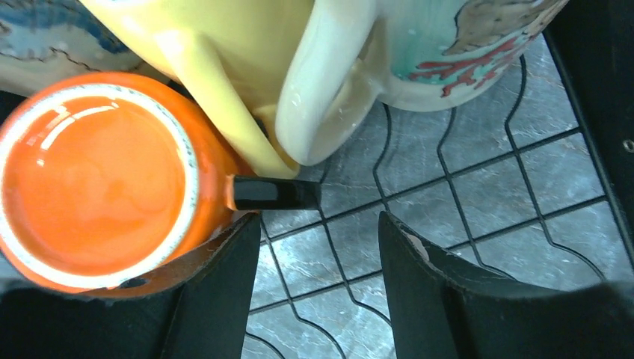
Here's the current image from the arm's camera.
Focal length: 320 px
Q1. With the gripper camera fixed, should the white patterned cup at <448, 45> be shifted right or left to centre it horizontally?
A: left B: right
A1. A

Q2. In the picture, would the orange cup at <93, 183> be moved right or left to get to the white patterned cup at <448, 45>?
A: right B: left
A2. A

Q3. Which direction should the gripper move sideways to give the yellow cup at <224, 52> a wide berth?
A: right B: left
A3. A

